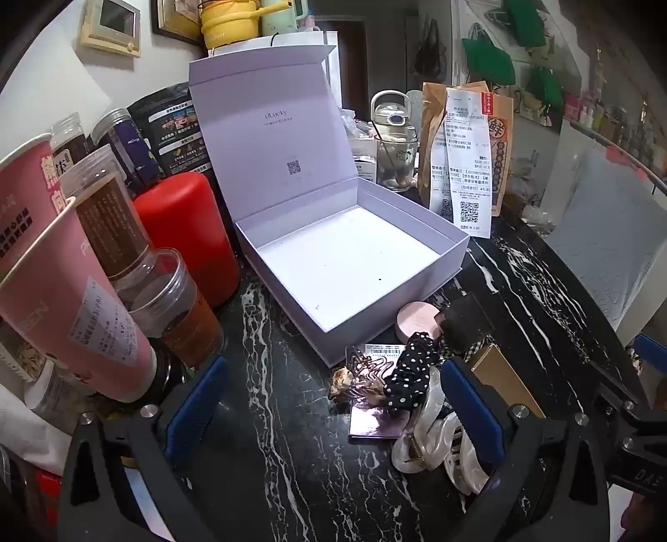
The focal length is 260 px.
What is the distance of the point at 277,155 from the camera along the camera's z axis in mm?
329

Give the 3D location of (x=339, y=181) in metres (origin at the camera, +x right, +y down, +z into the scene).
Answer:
(0.012, -0.163, 0.393)

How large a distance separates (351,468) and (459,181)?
0.398m

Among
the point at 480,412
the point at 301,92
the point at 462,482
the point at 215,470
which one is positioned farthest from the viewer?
the point at 301,92

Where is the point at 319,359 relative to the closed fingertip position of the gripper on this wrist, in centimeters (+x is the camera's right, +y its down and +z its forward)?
(-1.3, 4.1, 11.4)

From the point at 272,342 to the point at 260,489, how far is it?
151 millimetres

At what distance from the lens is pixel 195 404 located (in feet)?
0.245

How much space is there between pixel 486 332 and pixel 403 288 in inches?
3.54

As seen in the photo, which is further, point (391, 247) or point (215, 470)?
point (391, 247)

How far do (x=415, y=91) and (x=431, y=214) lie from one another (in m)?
0.759

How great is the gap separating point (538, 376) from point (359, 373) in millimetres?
209

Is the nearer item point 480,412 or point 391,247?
point 480,412

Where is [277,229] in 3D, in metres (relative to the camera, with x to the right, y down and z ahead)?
(-0.082, -0.079, 0.372)

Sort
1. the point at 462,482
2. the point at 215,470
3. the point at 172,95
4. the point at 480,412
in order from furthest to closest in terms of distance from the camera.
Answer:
the point at 172,95
the point at 215,470
the point at 462,482
the point at 480,412

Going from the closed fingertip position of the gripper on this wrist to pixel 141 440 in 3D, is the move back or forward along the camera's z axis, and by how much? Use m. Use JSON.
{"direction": "back", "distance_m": 0.083}

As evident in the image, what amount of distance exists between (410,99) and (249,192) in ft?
2.657

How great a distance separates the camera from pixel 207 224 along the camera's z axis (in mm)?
238

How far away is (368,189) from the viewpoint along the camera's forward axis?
40.0 cm

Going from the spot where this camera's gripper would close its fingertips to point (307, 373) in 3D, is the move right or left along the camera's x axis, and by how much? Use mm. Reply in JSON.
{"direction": "left", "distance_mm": 24}

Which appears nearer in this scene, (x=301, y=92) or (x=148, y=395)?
(x=148, y=395)

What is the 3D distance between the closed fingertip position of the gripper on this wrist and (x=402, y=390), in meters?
0.062

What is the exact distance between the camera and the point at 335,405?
0.210 meters

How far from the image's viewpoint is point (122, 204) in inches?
5.63

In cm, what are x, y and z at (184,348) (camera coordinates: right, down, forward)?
(-13.7, 6.1, 20.4)

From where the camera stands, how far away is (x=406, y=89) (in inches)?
91.24

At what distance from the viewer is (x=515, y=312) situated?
0.262m

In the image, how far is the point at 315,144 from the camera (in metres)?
0.353
